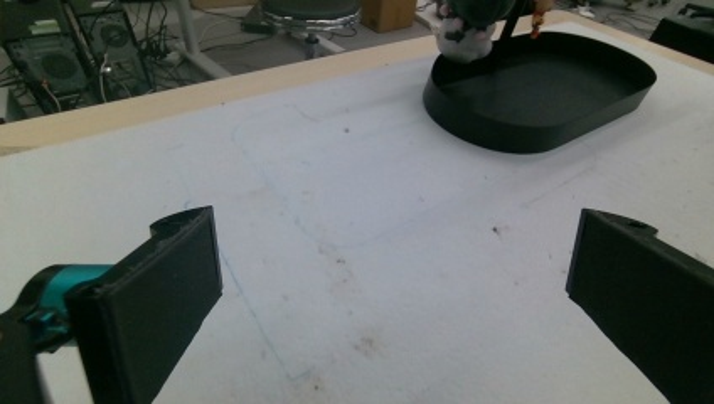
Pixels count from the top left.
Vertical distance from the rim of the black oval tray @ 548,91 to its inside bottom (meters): 0.028
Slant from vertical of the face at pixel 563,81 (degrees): 89
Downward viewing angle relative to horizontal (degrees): 45
